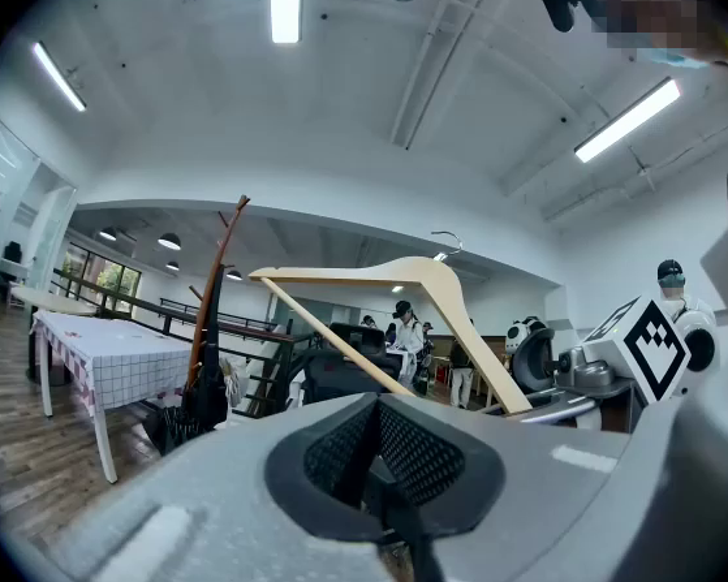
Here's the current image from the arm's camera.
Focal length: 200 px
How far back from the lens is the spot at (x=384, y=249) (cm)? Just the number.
443.1

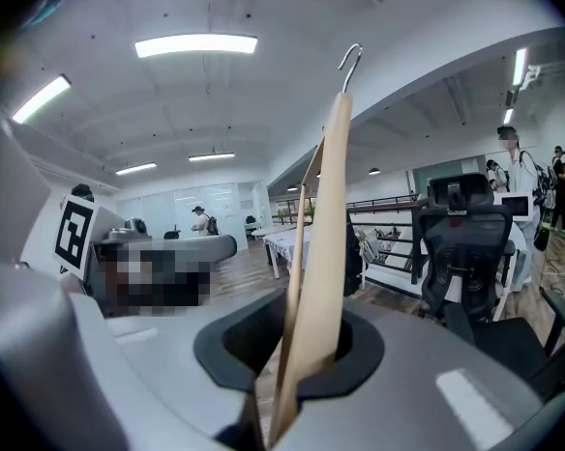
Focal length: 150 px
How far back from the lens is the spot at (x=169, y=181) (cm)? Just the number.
401.0

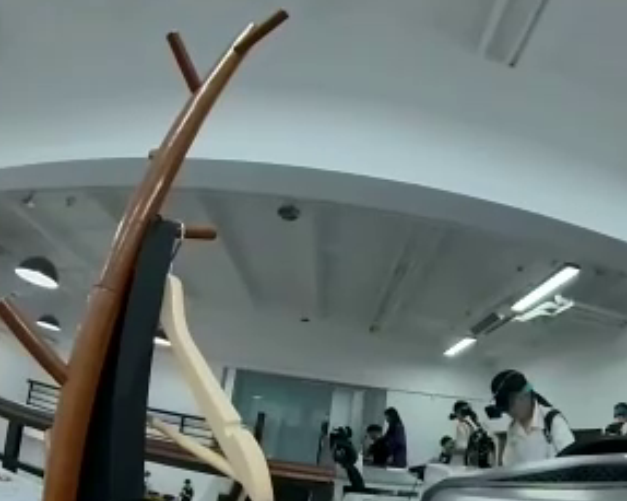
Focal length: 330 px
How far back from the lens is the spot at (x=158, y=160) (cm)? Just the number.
37.3

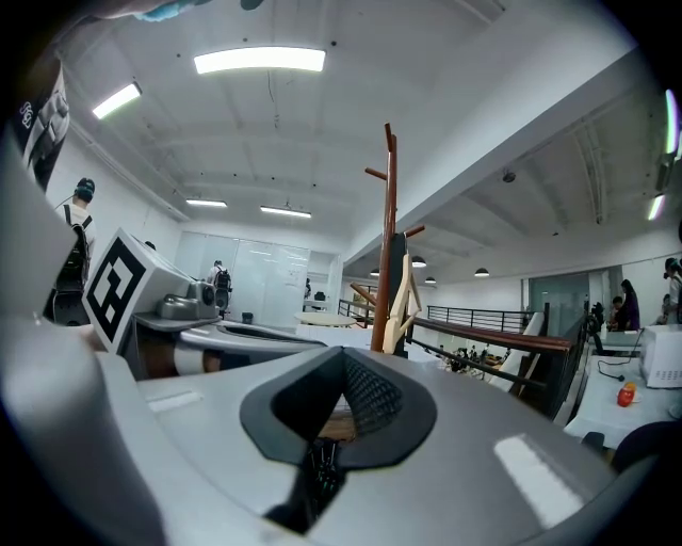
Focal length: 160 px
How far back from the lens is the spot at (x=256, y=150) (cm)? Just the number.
258.9

